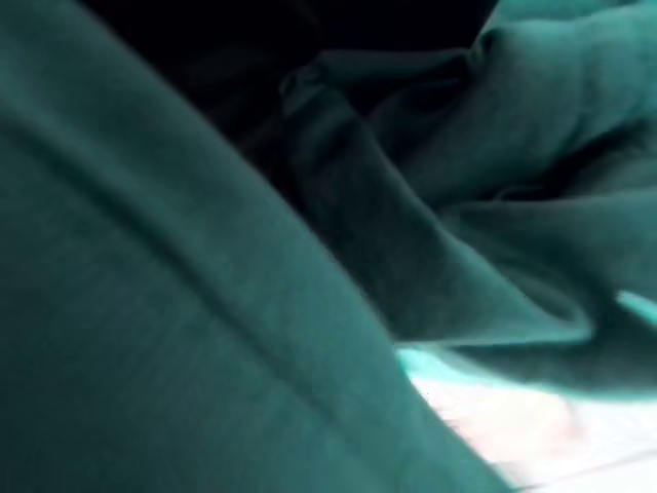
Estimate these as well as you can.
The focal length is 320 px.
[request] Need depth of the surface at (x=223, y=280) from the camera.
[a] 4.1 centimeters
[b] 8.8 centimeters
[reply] a
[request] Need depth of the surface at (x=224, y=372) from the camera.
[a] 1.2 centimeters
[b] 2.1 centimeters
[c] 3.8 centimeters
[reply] c
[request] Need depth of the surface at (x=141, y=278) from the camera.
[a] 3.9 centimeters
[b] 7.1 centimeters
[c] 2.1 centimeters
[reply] a
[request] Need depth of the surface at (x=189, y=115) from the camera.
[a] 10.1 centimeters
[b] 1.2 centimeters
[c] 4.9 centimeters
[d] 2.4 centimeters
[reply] c
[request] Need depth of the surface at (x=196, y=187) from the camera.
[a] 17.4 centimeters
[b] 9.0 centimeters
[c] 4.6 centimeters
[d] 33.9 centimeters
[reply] c
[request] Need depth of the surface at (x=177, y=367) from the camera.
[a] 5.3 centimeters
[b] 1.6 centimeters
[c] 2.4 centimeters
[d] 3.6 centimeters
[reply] d
